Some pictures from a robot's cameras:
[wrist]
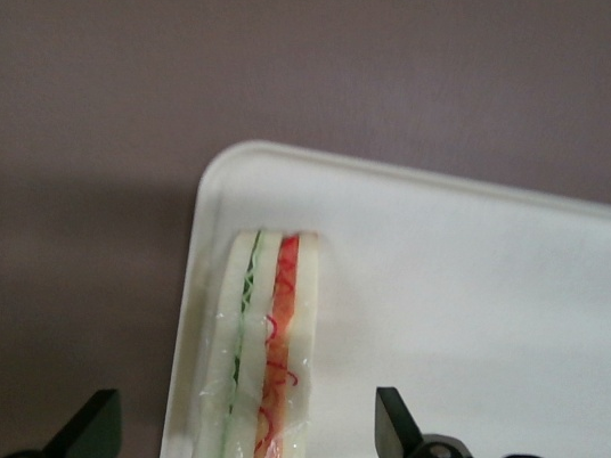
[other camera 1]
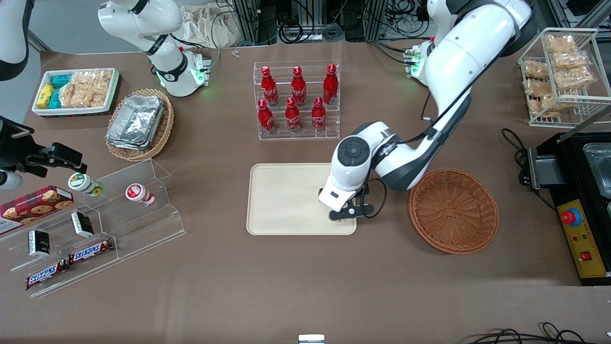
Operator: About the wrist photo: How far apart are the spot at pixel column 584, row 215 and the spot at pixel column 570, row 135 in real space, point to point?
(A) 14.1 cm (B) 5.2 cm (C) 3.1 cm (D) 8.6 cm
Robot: B
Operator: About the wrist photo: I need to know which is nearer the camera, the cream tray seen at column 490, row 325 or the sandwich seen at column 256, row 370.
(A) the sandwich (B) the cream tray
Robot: A
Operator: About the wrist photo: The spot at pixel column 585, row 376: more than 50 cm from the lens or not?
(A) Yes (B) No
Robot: B
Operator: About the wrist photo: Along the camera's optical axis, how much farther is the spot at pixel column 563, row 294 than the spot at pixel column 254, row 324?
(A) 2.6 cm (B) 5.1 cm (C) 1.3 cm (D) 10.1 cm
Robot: B
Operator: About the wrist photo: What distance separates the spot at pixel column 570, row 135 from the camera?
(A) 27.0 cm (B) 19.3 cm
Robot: A
